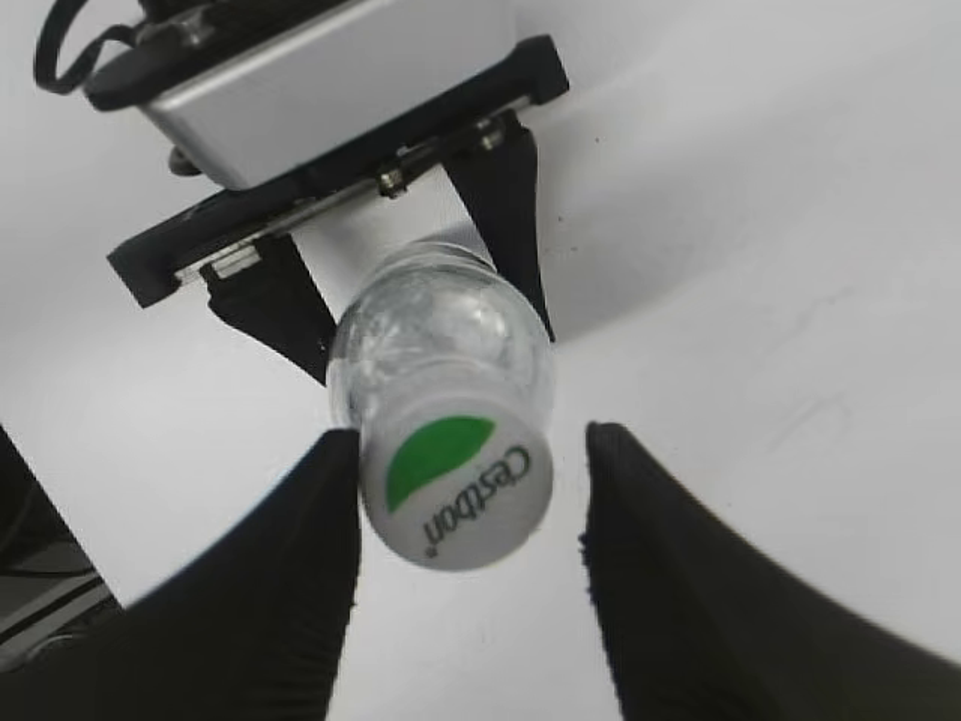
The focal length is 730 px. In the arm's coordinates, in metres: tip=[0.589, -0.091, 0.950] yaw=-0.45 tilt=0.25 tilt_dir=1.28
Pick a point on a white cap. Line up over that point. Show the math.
White cap: at (454, 490)
Where the gripper would land: (477, 487)
Gap right in the picture ≈ -0.003 m
Gap up in the picture ≈ 0.002 m
Picture right, in the arm's axes = (cos(yaw), sin(yaw)) = (cos(-0.45), sin(-0.45)) = (0.900, -0.435)
Picture up, in the arm's axes = (-sin(yaw), cos(yaw)) = (0.435, 0.900)
Move = gap right * picture right + gap up * picture up = -0.003 * (0.900, -0.435) + 0.002 * (0.435, 0.900) = (-0.002, 0.003) m
New position = tip + move = (0.589, -0.091) + (-0.002, 0.003) = (0.587, -0.088) m
Distance to move = sqrt((-0.002)^2 + 0.003^2) = 0.004 m
Lined up before moving (within 0.02 m)? 0.004 < 0.02, so yes
